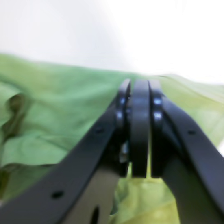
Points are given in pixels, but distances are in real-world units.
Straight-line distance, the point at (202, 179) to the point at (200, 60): 18 cm.
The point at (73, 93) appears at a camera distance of 24 cm.
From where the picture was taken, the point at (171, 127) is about 9 cm away.
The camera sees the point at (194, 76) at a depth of 22 cm.
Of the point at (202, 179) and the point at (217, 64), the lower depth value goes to the point at (202, 179).
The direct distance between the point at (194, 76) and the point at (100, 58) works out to 10 cm.
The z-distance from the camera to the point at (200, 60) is 21 cm.
